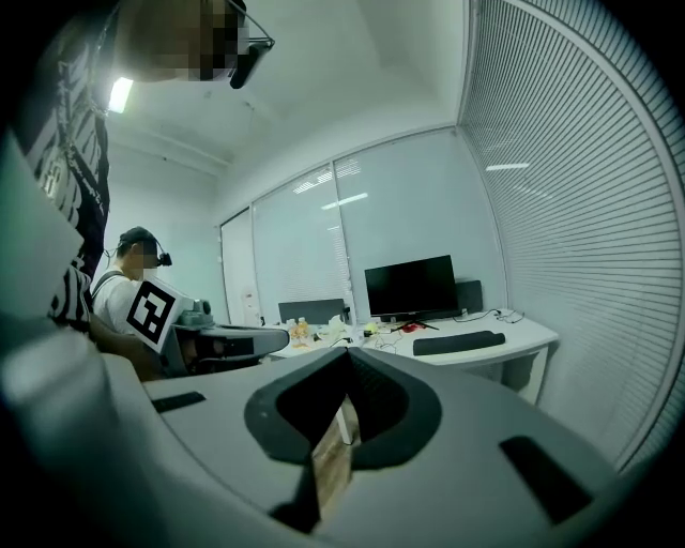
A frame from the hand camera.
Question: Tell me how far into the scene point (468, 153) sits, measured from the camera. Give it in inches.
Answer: 37.1 inches.

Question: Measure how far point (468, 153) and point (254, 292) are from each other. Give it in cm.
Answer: 269.3 centimetres.

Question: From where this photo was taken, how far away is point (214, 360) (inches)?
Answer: 5.7 inches.

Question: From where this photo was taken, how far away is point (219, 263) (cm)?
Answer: 234.5 centimetres.

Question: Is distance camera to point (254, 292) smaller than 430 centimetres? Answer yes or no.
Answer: Yes.

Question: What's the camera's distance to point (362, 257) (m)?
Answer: 1.336 metres.

